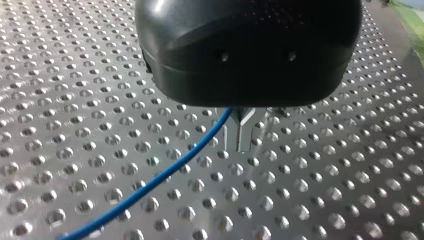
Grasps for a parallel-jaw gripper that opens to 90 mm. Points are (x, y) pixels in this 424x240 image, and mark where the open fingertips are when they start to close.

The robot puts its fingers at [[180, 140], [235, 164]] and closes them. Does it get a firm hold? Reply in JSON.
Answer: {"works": true}

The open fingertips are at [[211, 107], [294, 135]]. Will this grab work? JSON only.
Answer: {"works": false, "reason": "misses"}

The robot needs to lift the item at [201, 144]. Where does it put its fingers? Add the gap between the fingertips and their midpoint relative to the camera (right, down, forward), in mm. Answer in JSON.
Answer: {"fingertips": [[155, 160], [251, 169]], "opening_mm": 56, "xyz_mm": [-6, 21, 175]}

